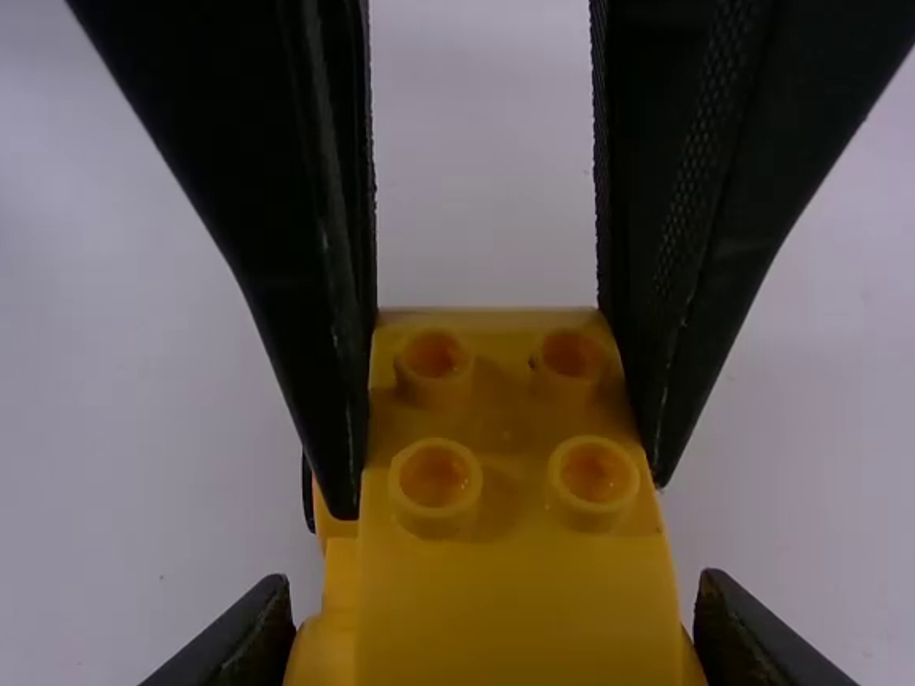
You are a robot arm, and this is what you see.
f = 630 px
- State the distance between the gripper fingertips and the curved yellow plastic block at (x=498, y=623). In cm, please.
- 3.7 cm.
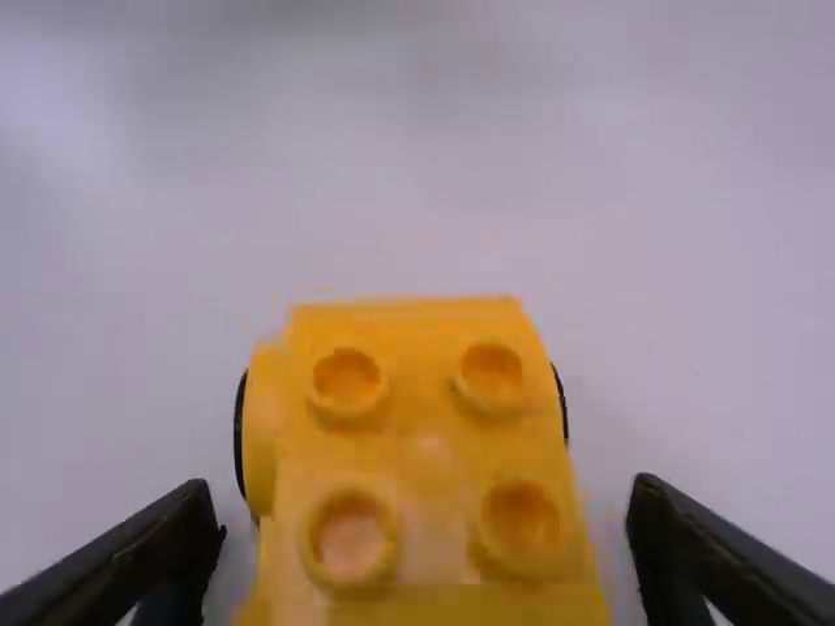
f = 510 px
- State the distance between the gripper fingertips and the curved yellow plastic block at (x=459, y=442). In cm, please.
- 2.5 cm.
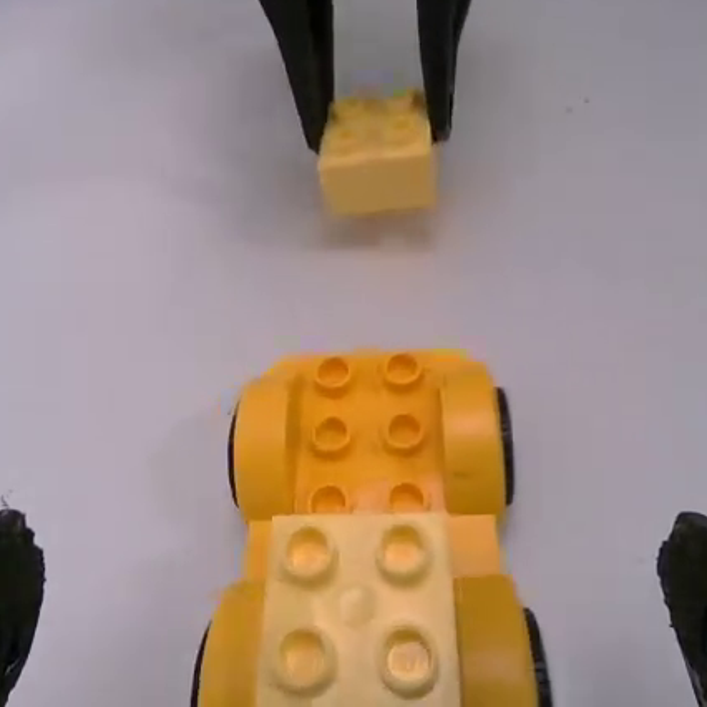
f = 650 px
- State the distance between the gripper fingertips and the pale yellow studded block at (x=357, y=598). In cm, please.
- 1.7 cm.
